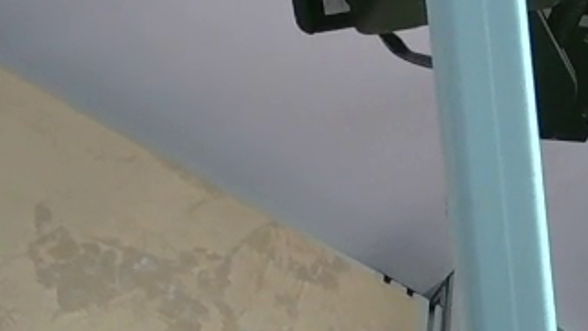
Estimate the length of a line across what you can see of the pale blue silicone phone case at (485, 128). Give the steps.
Real span ~ 1.2 cm
Edge pixels: (442, 133), (536, 123)
Span in pixels = sqrt((536 - 442)**2 + (133 - 123)**2) = 95 px
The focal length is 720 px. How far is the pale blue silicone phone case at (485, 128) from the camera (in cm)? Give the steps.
Distance from the camera = focal length * real span / span in pixels = 720 * 1.2 / 95 = 9.1 cm
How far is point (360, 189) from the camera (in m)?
0.805
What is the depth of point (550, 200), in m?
0.806
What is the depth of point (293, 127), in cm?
77.6
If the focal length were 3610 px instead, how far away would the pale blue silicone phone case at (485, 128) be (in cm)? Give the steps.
Distance from the camera = focal length * real span / span in pixels = 3610 * 1.2 / 95 = 45.6 cm
